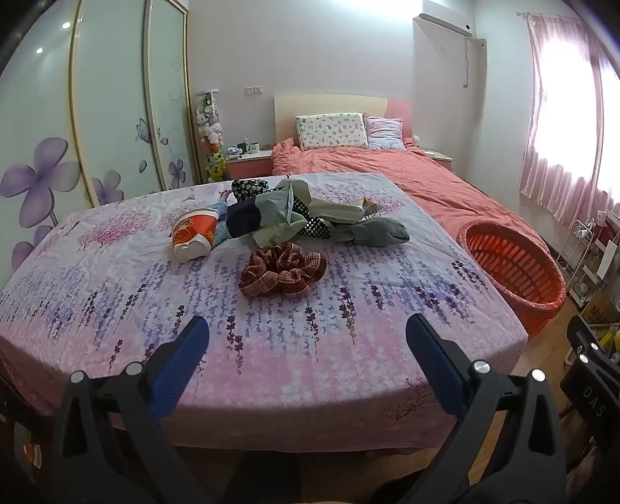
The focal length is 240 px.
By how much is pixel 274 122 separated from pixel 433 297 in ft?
7.440

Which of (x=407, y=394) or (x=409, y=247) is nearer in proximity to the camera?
(x=407, y=394)

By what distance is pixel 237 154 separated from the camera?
1.926 meters

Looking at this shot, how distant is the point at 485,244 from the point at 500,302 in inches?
10.98

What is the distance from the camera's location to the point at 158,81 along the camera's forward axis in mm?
1113

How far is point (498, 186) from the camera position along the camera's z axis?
2050 millimetres

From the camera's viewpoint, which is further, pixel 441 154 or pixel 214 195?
pixel 441 154

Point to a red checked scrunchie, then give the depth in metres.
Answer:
(282,270), 0.276 metres

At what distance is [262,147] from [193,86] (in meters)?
0.985

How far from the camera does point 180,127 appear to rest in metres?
1.647

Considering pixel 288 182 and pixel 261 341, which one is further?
pixel 288 182

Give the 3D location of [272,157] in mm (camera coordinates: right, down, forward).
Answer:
(-291, -794, 1829)

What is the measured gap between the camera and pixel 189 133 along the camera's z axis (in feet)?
6.064

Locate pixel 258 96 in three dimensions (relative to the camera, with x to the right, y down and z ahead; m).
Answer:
(-0.472, -1.491, 1.864)

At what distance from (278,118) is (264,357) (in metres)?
2.225

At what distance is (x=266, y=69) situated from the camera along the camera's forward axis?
171.5 cm

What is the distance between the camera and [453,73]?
5.862 ft

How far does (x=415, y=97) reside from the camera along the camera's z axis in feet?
6.528

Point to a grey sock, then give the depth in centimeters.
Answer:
(382, 232), 31.5 centimeters

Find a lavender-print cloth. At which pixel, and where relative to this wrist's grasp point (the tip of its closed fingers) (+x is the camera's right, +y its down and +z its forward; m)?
[271,341], offset (-0.034, 0.046, 0.078)
